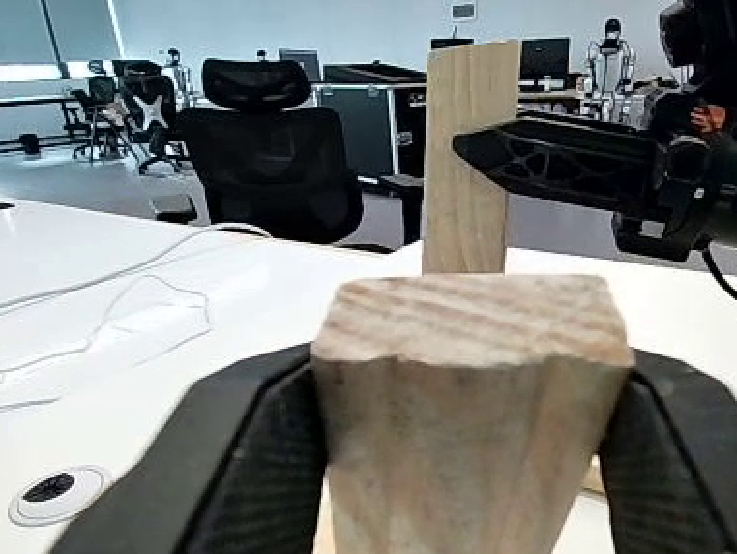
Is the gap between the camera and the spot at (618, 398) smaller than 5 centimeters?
No.
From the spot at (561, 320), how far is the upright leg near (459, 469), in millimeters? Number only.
26
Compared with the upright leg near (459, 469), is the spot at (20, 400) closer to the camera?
No.
